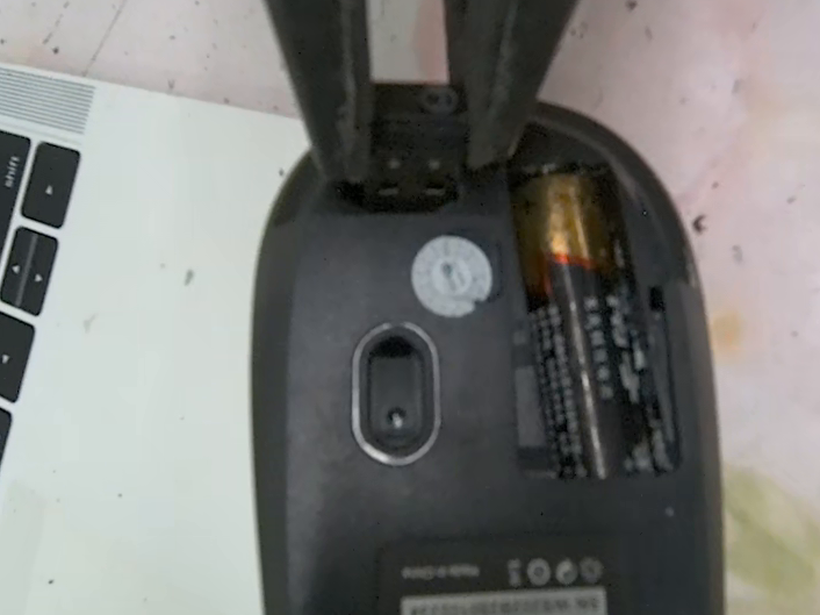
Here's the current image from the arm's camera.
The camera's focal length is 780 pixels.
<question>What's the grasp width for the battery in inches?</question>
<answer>0.5 in.</answer>
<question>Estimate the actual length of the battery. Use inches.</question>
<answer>1.4 in.</answer>
